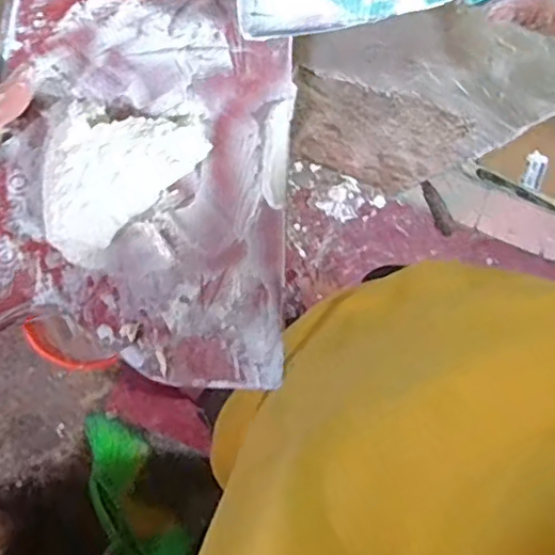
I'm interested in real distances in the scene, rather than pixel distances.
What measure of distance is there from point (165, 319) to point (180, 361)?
0.061 feet

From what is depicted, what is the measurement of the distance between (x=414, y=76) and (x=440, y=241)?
801mm

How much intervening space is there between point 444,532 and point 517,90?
1.679 ft

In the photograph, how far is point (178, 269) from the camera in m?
0.281

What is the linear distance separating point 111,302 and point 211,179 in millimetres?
69

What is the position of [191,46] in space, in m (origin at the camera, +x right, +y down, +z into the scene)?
(-0.042, -0.115, 0.294)

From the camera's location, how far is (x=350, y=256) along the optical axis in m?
1.434

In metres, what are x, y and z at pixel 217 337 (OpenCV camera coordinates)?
(-0.026, 0.022, 0.277)

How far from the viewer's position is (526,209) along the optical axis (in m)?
1.466

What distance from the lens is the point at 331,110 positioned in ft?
3.145

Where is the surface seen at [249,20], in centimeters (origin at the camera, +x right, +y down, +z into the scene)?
(-1.3, -11.7, 26.9)

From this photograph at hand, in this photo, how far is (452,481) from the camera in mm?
261

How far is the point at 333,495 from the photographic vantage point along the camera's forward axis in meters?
0.276

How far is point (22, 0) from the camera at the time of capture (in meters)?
0.298

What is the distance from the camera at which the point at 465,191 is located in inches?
57.66

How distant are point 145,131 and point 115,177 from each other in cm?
2.5

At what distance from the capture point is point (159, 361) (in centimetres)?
27.5
